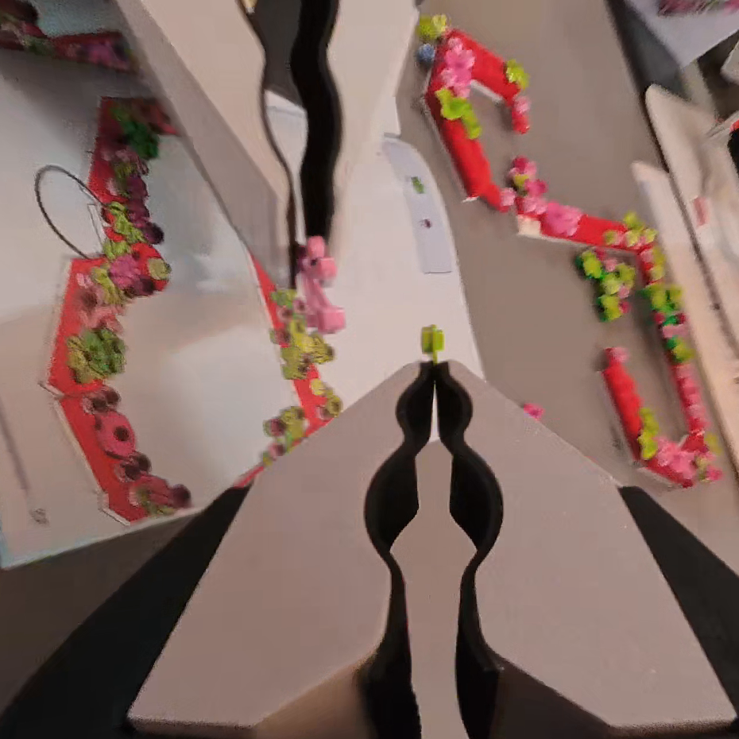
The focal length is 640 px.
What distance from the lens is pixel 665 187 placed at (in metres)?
0.46

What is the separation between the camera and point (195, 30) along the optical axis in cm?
13.2

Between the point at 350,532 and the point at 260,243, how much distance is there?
0.09 meters

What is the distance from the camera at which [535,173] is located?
341mm

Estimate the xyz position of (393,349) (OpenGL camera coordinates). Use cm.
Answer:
(1.0, 0.6, -22.8)

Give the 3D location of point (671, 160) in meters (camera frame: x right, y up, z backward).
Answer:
(0.232, 0.156, -0.477)

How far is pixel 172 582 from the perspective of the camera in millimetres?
82

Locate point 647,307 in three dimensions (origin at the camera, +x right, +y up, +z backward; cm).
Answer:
(17.0, 3.6, -37.6)

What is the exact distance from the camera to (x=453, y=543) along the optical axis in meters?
0.21

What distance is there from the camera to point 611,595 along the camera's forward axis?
7.3 centimetres

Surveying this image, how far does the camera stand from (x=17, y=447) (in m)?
0.14

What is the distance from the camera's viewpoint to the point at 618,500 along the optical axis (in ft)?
0.29

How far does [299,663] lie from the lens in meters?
0.07
